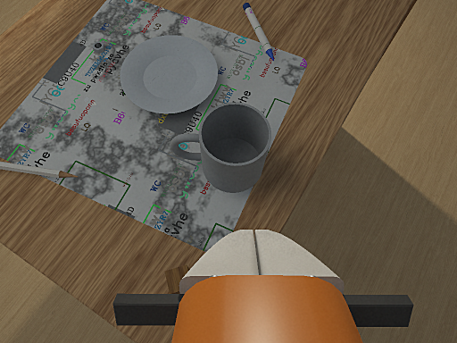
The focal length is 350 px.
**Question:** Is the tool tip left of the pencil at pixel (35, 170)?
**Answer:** No.

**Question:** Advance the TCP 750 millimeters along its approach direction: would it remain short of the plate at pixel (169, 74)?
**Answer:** No.

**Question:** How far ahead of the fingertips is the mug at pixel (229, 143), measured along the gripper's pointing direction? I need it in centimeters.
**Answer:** 30.5 centimeters.

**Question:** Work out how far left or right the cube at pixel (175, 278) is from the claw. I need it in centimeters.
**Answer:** Left 7.4 centimeters.

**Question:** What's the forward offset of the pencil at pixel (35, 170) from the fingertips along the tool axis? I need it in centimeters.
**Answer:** 26.0 centimeters.

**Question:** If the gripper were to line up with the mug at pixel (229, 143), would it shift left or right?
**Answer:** Left.

